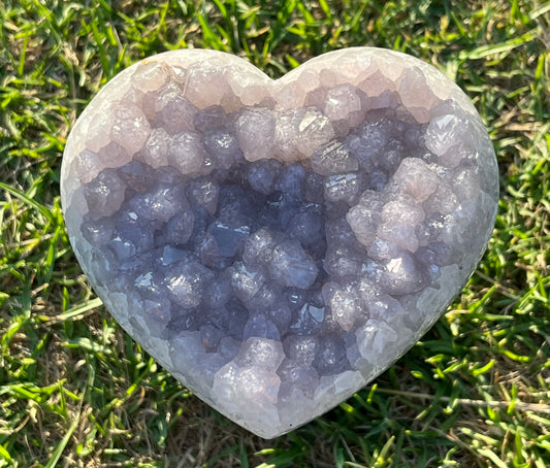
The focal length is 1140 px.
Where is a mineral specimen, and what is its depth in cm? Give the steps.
Location: (279, 221)
Endpoints: (68, 230), (495, 208)
Span in the image = √((495 − 68)² + (230 − 208)²) = 428 px
Physical span ≈ 11.0 cm
Distance from the camera = focal length × physical span ÷ span in the image = 1140 × 11.0 ÷ 428 = 29.3 cm
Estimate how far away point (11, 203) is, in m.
0.351
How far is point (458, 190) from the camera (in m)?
0.290
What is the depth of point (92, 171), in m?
0.295
